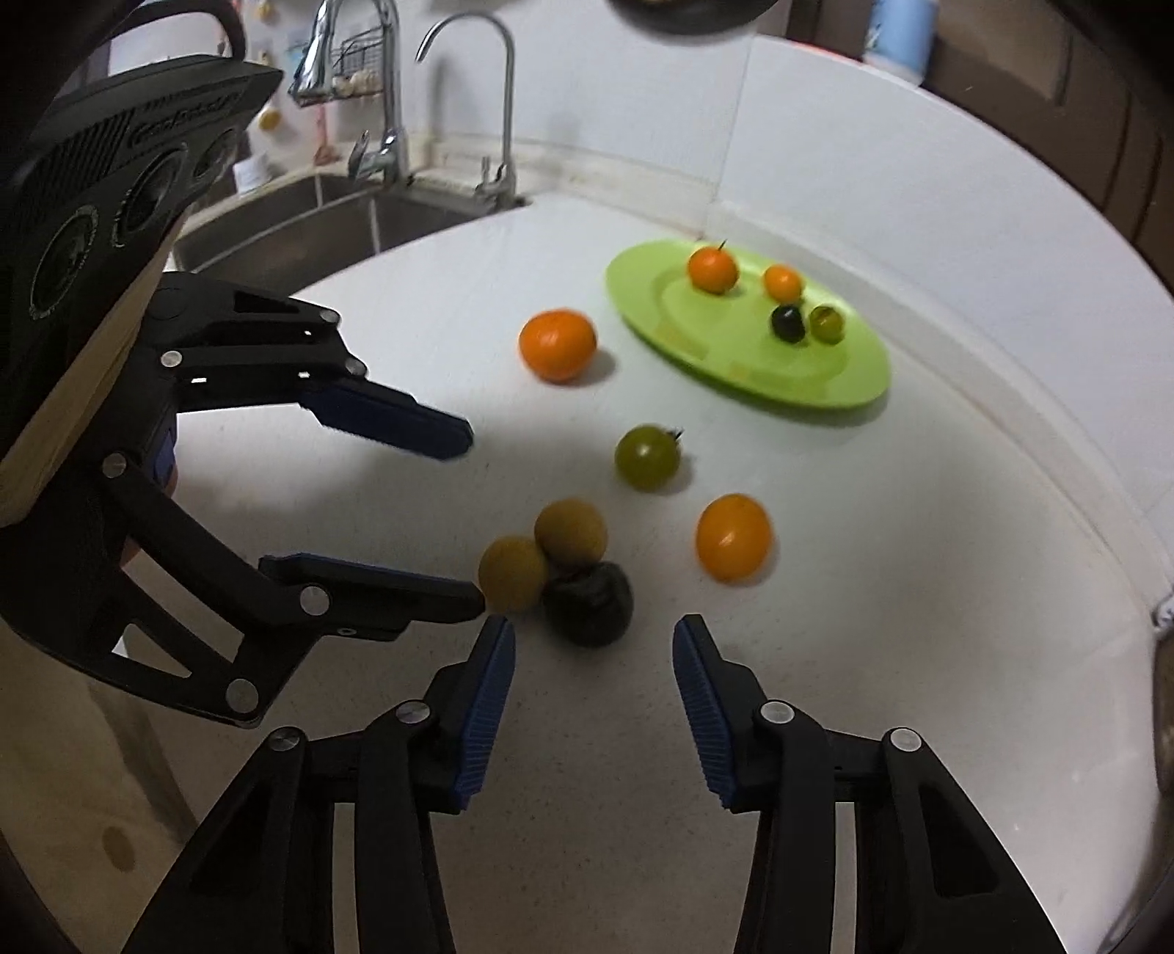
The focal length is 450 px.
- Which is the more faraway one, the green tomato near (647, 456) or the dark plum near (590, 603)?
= green tomato
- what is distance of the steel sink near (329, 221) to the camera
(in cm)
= 50.3
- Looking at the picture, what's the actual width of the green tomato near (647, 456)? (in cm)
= 2.8
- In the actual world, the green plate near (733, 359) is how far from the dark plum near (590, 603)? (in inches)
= 7.5
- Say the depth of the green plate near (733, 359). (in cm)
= 26.2
